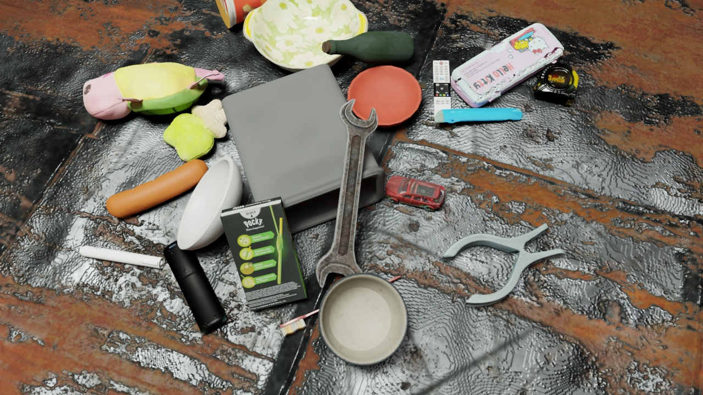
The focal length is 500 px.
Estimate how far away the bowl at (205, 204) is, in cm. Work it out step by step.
Edges: (232, 159), (182, 250)
Real size parallel to the image plane ≈ 15.3 cm
Size in the image = sqrt((232 - 182)^2 + (250 - 159)^2) = 104 px
Distance from the camera = focal length * real size / size in the image = 500 * 15.3 / 104 = 73.6 cm
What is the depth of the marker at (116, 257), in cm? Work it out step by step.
Edges: (78, 250), (164, 263)
Real size parallel to the image plane ≈ 13.0 cm
Size in the image = sqrt((164 - 78)^2 + (263 - 250)^2) = 87 px
Distance from the camera = focal length * real size / size in the image = 500 * 13.0 / 87 = 74.7 cm
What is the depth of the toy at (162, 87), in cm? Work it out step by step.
Edges: (82, 93), (224, 78)
Real size parallel to the image plane ≈ 24.0 cm
Size in the image = sqrt((224 - 82)^2 + (93 - 78)^2) = 143 px
Distance from the camera = focal length * real size / size in the image = 500 * 24.0 / 143 = 83.9 cm
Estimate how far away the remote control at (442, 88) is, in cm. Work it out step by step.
Edges: (433, 60), (435, 115)
Real size parallel to the image plane ≈ 9.5 cm
Size in the image = sqrt((435 - 433)^2 + (115 - 60)^2) = 55 px
Distance from the camera = focal length * real size / size in the image = 500 * 9.5 / 55 = 86.4 cm
